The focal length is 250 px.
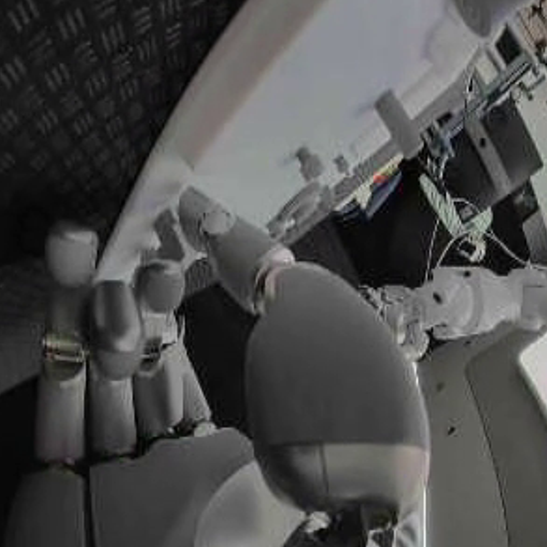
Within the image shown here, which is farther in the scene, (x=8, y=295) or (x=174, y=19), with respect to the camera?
(x=8, y=295)

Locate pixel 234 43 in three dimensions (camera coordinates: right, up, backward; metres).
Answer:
(-0.009, 0.056, -0.064)

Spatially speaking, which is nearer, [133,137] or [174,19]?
[174,19]

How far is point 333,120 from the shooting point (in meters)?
0.130

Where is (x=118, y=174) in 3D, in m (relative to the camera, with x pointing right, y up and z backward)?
(-0.058, 0.032, -0.082)

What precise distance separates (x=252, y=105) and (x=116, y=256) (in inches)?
3.86

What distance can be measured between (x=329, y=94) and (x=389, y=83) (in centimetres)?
6.3

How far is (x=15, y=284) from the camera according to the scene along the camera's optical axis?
7.4 cm

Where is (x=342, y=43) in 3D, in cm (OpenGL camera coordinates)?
(2.7, 6.3, -7.4)

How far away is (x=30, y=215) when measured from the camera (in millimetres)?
60

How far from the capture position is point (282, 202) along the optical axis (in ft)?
0.891

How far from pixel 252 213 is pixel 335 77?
0.499 feet

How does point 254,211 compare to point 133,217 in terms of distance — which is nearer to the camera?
point 133,217

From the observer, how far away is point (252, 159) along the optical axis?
4.20 inches

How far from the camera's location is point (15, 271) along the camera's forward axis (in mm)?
69

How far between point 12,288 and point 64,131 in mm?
74

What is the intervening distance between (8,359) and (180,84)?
187 millimetres

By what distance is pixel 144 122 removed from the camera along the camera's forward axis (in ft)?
0.239

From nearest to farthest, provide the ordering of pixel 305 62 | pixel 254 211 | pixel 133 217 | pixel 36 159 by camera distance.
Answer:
pixel 36 159 < pixel 305 62 < pixel 133 217 < pixel 254 211

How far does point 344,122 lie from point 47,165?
0.503 feet

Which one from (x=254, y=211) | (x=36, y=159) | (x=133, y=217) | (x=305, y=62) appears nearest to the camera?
(x=36, y=159)

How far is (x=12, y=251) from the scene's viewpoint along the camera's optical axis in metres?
0.061

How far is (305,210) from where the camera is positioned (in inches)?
11.77
